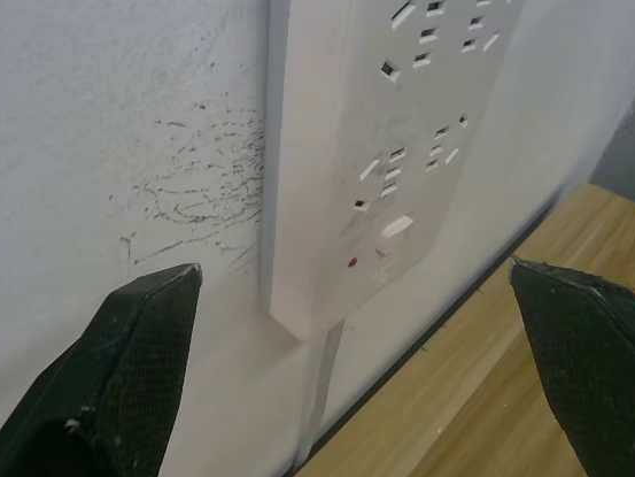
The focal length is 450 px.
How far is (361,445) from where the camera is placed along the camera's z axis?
0.34m

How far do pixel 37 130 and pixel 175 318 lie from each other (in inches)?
1.90

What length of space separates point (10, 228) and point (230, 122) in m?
0.06

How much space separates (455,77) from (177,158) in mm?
92

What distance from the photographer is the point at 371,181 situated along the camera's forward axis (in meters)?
0.14

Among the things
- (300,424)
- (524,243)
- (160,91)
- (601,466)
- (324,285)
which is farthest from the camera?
(524,243)

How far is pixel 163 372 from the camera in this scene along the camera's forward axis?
3.09 inches

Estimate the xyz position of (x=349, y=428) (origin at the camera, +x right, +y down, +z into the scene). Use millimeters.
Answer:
(25, 145, 344)

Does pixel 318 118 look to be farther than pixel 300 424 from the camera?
No

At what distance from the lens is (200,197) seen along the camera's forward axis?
0.13m

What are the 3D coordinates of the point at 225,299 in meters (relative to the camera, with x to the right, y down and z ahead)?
(-0.033, 0.022, 0.160)

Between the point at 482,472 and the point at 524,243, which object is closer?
the point at 482,472

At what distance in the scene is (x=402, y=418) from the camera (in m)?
0.35

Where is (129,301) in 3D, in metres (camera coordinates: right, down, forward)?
(-0.031, 0.011, 0.075)

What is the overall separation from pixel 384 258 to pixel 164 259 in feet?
0.28

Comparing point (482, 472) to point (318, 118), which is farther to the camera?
point (482, 472)

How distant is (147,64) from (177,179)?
1.23 inches

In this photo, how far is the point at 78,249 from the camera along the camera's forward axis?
0.367 ft

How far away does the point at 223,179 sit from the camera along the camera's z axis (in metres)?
0.13

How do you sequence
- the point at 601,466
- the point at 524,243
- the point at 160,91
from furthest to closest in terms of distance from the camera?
the point at 524,243 > the point at 160,91 > the point at 601,466

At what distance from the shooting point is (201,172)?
12.6 cm

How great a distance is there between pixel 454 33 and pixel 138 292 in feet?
0.38

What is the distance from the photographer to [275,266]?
0.522 feet
